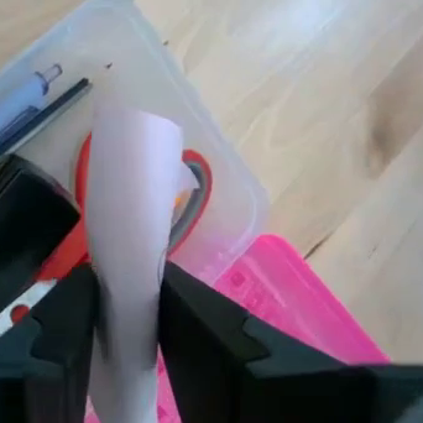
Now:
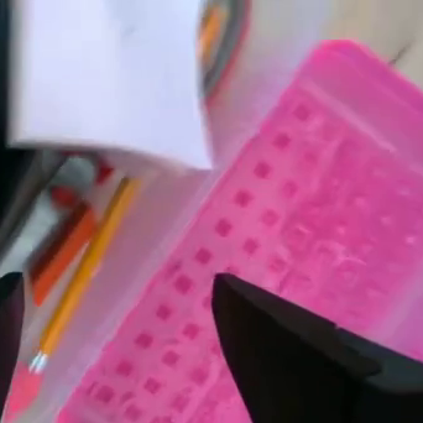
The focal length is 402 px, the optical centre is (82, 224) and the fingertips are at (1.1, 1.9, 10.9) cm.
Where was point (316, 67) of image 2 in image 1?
[254, 250]
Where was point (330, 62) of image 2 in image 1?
[265, 247]
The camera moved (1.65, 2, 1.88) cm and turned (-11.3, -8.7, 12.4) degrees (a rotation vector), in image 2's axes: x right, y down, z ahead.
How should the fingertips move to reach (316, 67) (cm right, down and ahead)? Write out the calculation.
Same point in image 1: (254, 250)
Lens distortion: small
Corrected for the turn = (254, 250) rotated by (11.3, 8.7, -12.4) degrees = (328, 121)
Disparity in y = 121 - 67 = 54 px
Pixels from centre = 121 - 224 = -103 px
Depth = (focal length · move down - pixels from centre · move ahead) / disparity = (402 · 2 - (-103) · 1.88) / 54 = (804 - (-193.64)) / 54 = 997.64 / 54 = 18.5 cm
Right of the camera ≈ 10.9 cm
Down from the camera ≈ -7.3 cm
Offset = (right, down, depth) - fingertips = (10.9, -7.3, 18.5) - (1.1, 1.9, 10.9) = (9.8, -9.2, 7.6) cm
Would the fingertips close on that exact spot? no
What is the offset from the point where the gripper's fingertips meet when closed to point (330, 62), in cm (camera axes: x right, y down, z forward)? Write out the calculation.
Same point in image 1: (265, 247)
Lens distortion: small
Corrected for the turn = (265, 247) rotated by (11.3, 8.7, -12.4) degrees = (341, 115)
Disparity in y = 115 - 62 = 53 px
Pixels from centre = 115 - 224 = -109 px
Depth = (focal length · move down - pixels from centre · move ahead) / disparity = (402 · 2 - (-109) · 1.88) / 53 = (804 - (-204.92)) / 53 = 1008.92 / 53 = 19.0 cm
Right of the camera ≈ 11.8 cm
Down from the camera ≈ -7.8 cm
Offset = (right, down, depth) - fingertips = (11.8, -7.8, 19.0) - (1.1, 1.9, 10.9) = (10.7, -9.7, 8.1) cm
Would the fingertips close on that exact spot? no
